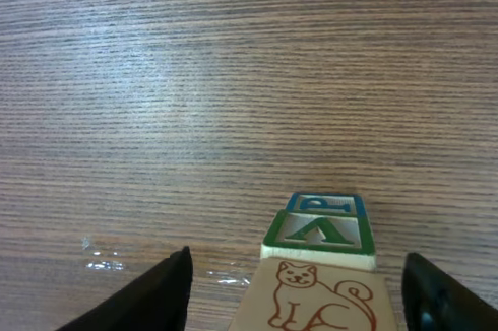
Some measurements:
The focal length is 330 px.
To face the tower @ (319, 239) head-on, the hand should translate 0.7 centimetres to the right and 0.8 centimetres up.
